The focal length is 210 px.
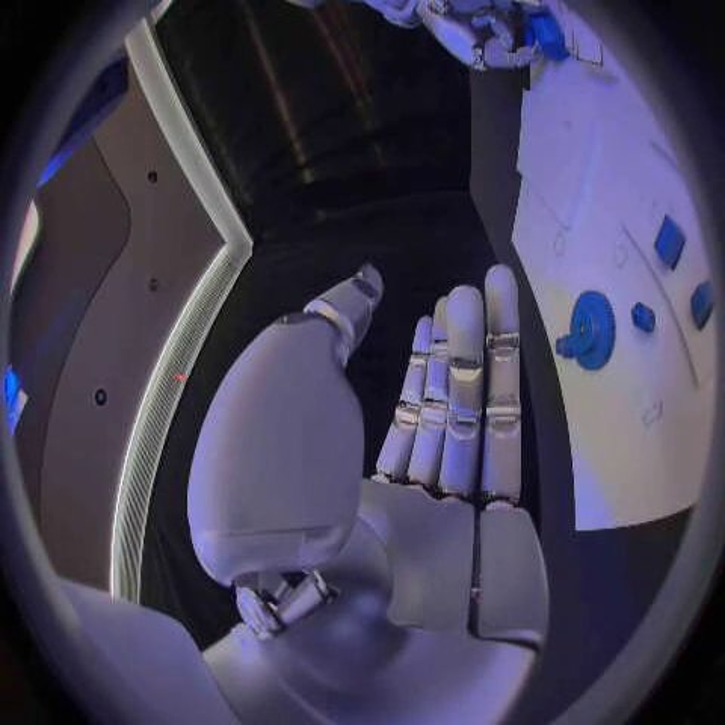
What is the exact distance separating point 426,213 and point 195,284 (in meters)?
1.798

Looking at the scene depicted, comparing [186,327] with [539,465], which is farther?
[186,327]

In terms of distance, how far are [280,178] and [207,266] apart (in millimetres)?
842

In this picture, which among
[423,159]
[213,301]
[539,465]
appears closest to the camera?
[539,465]

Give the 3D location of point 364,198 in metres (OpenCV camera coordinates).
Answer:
(-0.007, -0.954, 1.317)

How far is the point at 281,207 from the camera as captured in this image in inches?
57.52

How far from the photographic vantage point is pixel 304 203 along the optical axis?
1413mm

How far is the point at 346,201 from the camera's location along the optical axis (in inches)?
53.58

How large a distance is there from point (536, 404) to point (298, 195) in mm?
1760

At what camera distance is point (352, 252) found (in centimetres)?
116.4

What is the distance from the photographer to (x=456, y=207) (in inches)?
40.65

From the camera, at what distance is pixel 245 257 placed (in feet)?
5.382

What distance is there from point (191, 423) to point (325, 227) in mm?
1479

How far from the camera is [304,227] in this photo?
1525 mm

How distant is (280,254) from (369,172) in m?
0.834

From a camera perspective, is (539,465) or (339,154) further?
(339,154)

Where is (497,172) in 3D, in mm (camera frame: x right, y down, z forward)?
(278, -322, 311)

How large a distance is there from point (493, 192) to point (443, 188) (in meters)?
0.897

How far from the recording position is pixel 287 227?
5.270 ft

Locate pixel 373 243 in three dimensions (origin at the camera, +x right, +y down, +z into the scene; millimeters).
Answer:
(47, -561, 1137)

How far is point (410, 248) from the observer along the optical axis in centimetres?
103.1

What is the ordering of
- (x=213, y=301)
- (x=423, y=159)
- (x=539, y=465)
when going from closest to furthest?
(x=539, y=465)
(x=423, y=159)
(x=213, y=301)
